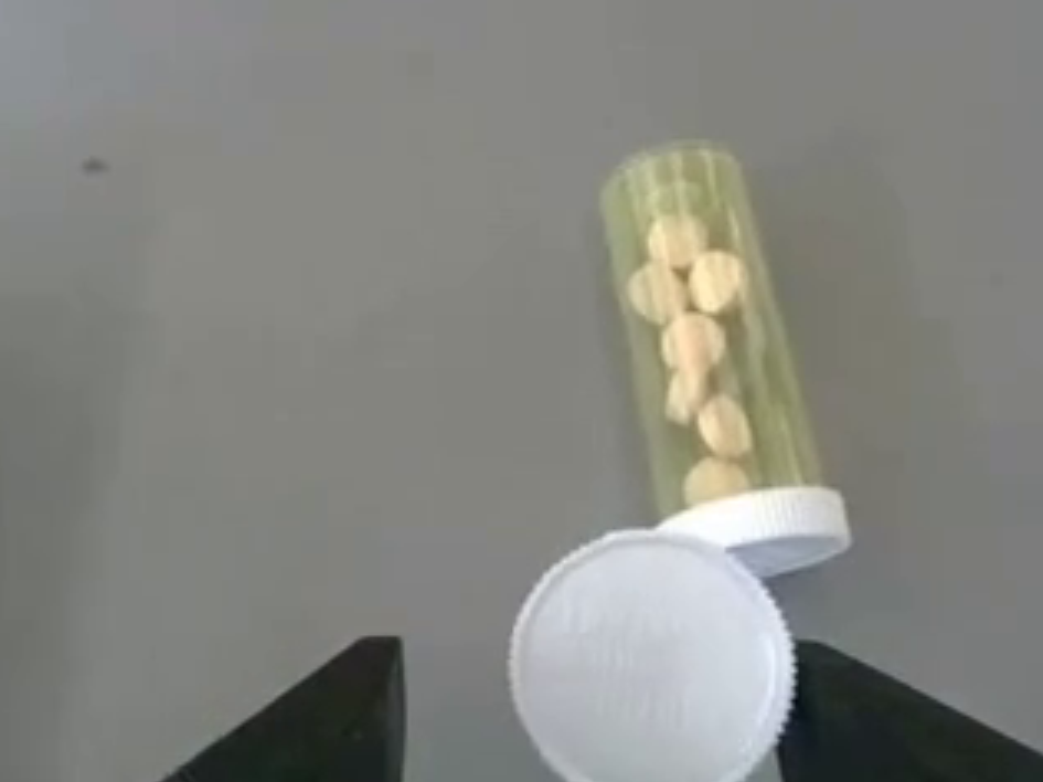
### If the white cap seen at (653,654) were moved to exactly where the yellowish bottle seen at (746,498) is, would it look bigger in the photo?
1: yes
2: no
2

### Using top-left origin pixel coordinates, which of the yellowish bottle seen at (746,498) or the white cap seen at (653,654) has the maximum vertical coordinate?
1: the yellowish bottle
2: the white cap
2

